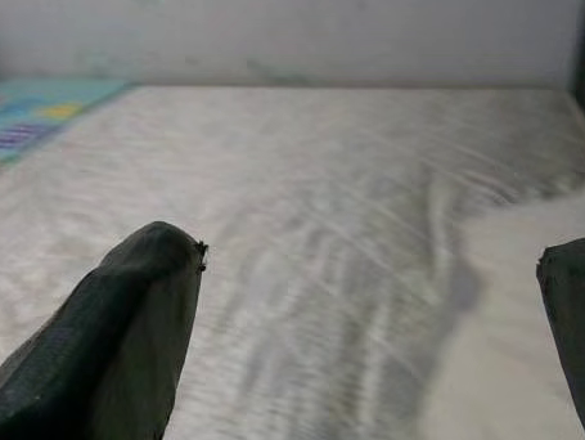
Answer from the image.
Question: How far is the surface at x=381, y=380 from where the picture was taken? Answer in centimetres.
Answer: 56.6

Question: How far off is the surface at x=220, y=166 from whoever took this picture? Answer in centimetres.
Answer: 105.0

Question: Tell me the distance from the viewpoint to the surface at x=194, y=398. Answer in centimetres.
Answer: 56.7

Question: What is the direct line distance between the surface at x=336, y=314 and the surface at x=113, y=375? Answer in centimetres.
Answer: 60.9

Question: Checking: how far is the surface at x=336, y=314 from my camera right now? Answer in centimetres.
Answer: 66.0

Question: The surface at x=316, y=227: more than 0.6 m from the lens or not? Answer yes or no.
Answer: Yes.

